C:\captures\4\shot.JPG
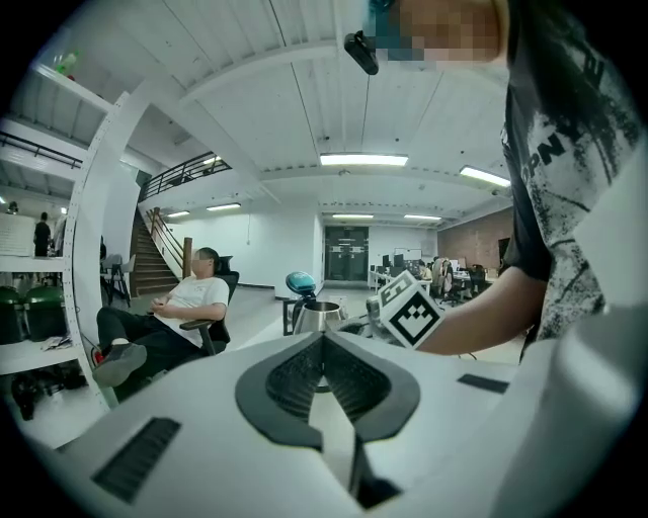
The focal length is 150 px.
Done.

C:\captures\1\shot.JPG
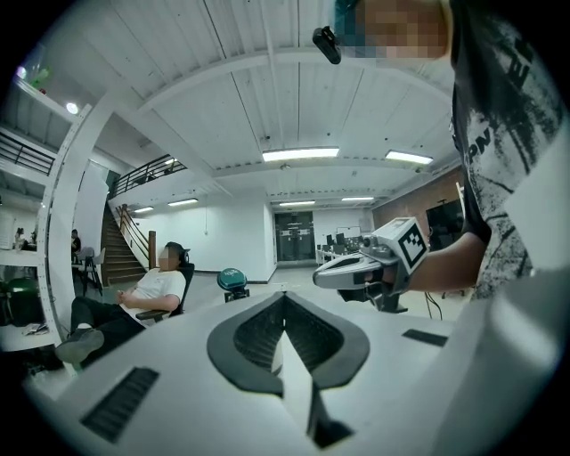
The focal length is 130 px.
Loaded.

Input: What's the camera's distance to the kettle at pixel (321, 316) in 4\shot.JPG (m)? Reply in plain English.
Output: 0.34 meters.
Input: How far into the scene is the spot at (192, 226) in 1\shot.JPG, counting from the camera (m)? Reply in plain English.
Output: Somewhere near 4.01 meters.
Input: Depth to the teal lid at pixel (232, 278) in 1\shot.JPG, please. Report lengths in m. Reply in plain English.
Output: I'd estimate 0.38 meters.
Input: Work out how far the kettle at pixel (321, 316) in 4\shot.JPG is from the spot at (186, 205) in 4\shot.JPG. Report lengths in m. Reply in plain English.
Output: I get 6.27 meters.
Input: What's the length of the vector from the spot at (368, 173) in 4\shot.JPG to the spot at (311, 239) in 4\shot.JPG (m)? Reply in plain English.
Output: Close to 2.12 meters.
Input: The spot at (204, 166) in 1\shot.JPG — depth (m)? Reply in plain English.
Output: About 2.48 meters from the camera.
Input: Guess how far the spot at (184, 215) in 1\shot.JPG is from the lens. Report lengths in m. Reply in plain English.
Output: Looks like 4.07 meters.
